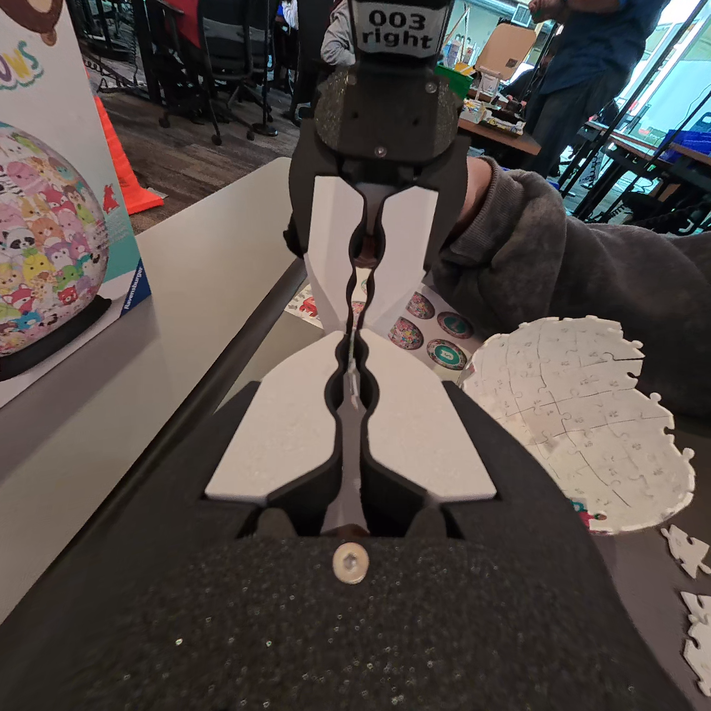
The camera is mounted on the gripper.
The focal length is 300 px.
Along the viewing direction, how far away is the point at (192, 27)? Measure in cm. Roughly 188.3 centimeters
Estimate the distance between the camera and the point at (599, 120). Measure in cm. Roughly 323.6 centimeters
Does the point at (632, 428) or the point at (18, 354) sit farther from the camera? The point at (632, 428)
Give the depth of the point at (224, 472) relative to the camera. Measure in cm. Roughly 6.7 centimeters
